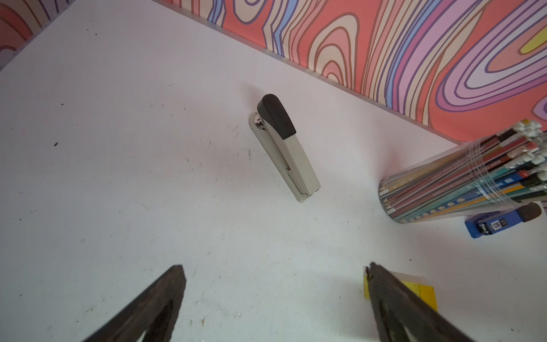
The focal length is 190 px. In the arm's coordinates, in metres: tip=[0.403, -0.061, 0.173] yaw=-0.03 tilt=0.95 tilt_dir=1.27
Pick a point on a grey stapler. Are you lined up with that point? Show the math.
Grey stapler: at (270, 122)
Where the gripper would land if lowered straight down: (229, 268)
Offset right in the image ~ 0.032 m
Offset up in the image ~ 0.168 m
Image right, in the arm's axes = (cos(yaw), sin(yaw)) = (cos(-0.03), sin(-0.03)) = (1.000, -0.030)
Image up, in the arm's axes = (-sin(yaw), cos(yaw)) = (0.030, 1.000)
Move = offset right * image right + offset up * image up = 0.032 * (1.000, -0.030) + 0.168 * (0.030, 1.000) = (0.037, 0.167) m
New position = tip + move = (0.403, -0.061) + (0.037, 0.167) = (0.440, 0.106) m
Length of the move = sqrt(0.037**2 + 0.167**2) = 0.171 m
Lined up (within 0.02 m)? 0.171 >= 0.02, so no
